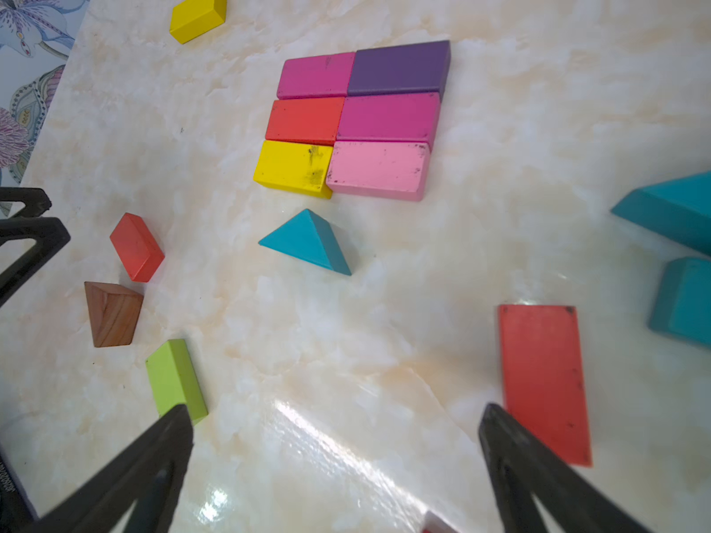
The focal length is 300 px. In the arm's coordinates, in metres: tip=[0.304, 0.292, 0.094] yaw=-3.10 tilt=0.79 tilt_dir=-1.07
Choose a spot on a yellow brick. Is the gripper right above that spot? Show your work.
Yellow brick: pixel (293, 163)
Spot straight below the gripper: (397, 384)
Offset right in the image: about -0.062 m
Offset up in the image: about 0.134 m
Image right, in the arm's axes = (cos(yaw), sin(yaw)) = (cos(-3.10), sin(-3.10)) = (-0.999, -0.042)
Image up, in the arm's axes = (-sin(yaw), cos(yaw)) = (0.042, -0.999)
Move = offset right * image right + offset up * image up = -0.062 * (-0.999, -0.042) + 0.134 * (0.042, -0.999) = (0.068, -0.131) m
Target = tip + move = (0.304, 0.292) + (0.068, -0.131) = (0.372, 0.161) m
Length of the move = sqrt(0.068^2 + (-0.131)^2) = 0.148 m
Lined up (within 0.02 m)? 0.148 >= 0.02, so no
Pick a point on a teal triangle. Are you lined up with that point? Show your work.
Teal triangle: pixel (305, 239)
Spot straight below the gripper: (397, 384)
Offset right in the image: about -0.044 m
Offset up in the image: about 0.077 m
Image right, in the arm's axes = (cos(yaw), sin(yaw)) = (cos(-3.10), sin(-3.10)) = (-0.999, -0.042)
Image up, in the arm's axes = (-sin(yaw), cos(yaw)) = (0.042, -0.999)
Move = offset right * image right + offset up * image up = -0.044 * (-0.999, -0.042) + 0.077 * (0.042, -0.999) = (0.047, -0.075) m
Target = tip + move = (0.304, 0.292) + (0.047, -0.075) = (0.351, 0.217) m
Length of the move = sqrt(0.047^2 + (-0.075)^2) = 0.089 m
Lined up (within 0.02 m)? 0.089 >= 0.02, so no
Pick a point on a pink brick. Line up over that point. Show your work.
Pink brick: pixel (373, 169)
Spot straight below the gripper: (397, 384)
Offset right in the image: about -0.005 m
Offset up in the image: about 0.117 m
Image right, in the arm's axes = (cos(yaw), sin(yaw)) = (cos(-3.10), sin(-3.10)) = (-0.999, -0.042)
Image up, in the arm's axes = (-sin(yaw), cos(yaw)) = (0.042, -0.999)
Move = offset right * image right + offset up * image up = -0.005 * (-0.999, -0.042) + 0.117 * (0.042, -0.999) = (0.010, -0.117) m
Target = tip + move = (0.304, 0.292) + (0.010, -0.117) = (0.314, 0.175) m
Length of the move = sqrt(0.010^2 + (-0.117)^2) = 0.117 m
Lined up already (within 0.02 m)? 0.117 >= 0.02, so no
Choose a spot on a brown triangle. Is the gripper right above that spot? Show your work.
Brown triangle: pixel (115, 302)
Spot straight below the gripper: (397, 384)
Offset right in the image: about -0.231 m
Offset up in the image: about 0.049 m
Image right, in the arm's axes = (cos(yaw), sin(yaw)) = (cos(-3.10), sin(-3.10)) = (-0.999, -0.042)
Image up, in the arm's axes = (-sin(yaw), cos(yaw)) = (0.042, -0.999)
Move = offset right * image right + offset up * image up = -0.231 * (-0.999, -0.042) + 0.049 * (0.042, -0.999) = (0.233, -0.039) m
Target = tip + move = (0.304, 0.292) + (0.233, -0.039) = (0.537, 0.253) m
Length of the move = sqrt(0.233^2 + (-0.039)^2) = 0.236 m
Lined up (within 0.02 m)? 0.236 >= 0.02, so no
